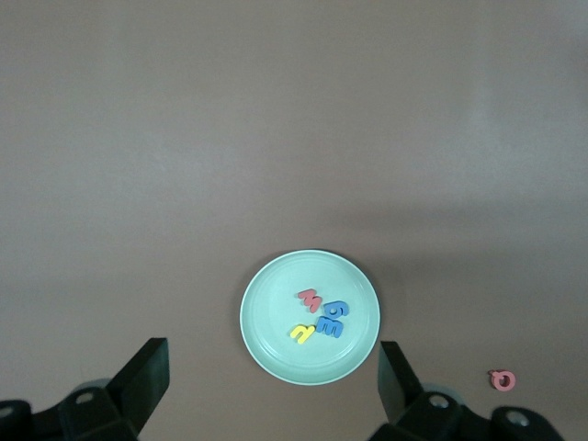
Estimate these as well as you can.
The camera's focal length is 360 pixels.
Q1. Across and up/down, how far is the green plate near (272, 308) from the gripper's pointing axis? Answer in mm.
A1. Left by 26 millimetres, down by 93 millimetres.

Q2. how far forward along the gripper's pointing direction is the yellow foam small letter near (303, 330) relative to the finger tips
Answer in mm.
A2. 351 millimetres.

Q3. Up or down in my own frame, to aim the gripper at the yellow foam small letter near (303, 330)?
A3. Down.

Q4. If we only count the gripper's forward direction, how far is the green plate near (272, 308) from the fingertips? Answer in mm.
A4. 355 millimetres.

